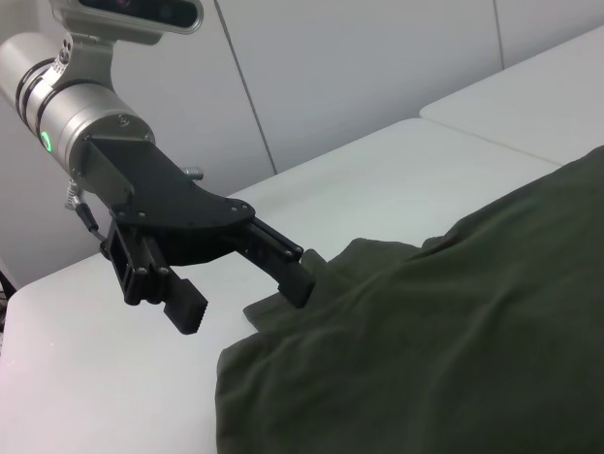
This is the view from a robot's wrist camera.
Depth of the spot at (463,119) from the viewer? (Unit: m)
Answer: 0.782
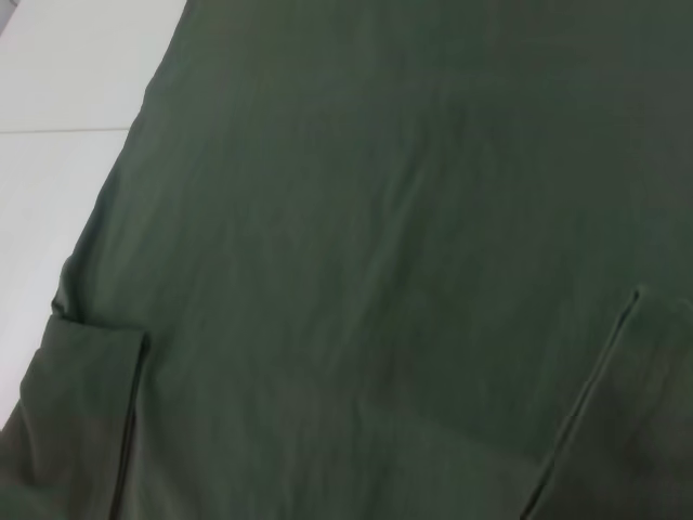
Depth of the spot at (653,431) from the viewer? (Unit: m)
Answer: 0.263
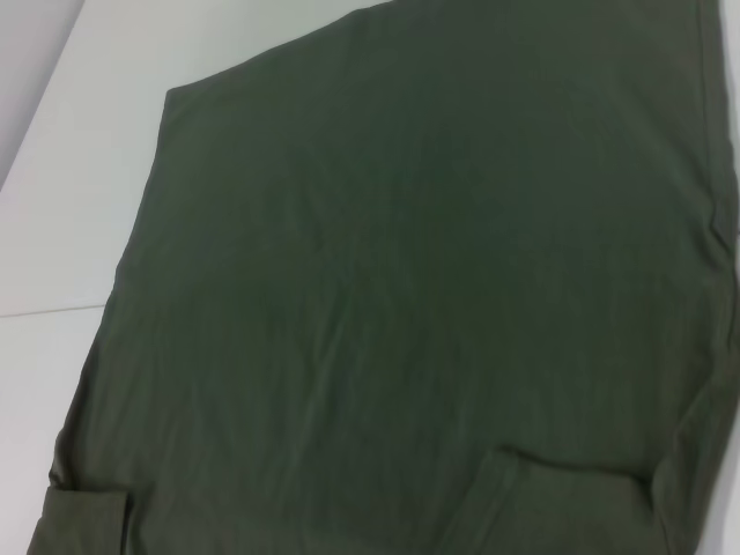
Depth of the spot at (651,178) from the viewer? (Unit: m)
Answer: 0.407
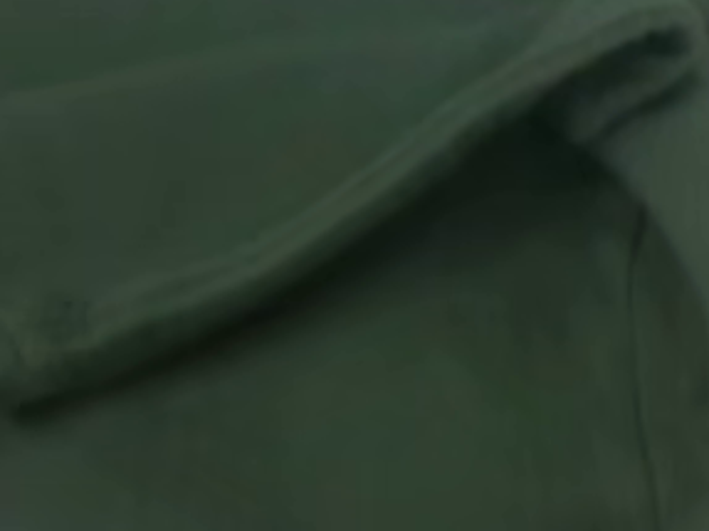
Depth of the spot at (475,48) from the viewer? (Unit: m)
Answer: 0.326
